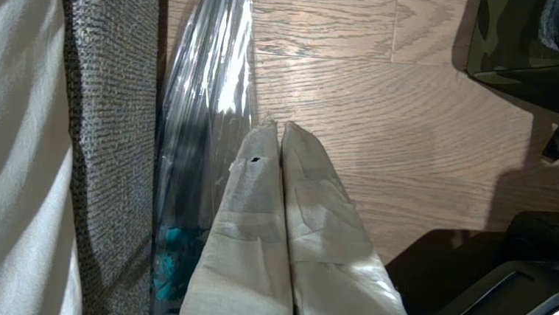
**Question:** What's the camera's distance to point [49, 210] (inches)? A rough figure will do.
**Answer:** That's 8 inches.

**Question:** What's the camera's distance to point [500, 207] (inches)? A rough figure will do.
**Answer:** That's 24 inches.

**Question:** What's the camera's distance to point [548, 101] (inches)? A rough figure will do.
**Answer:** That's 22 inches.

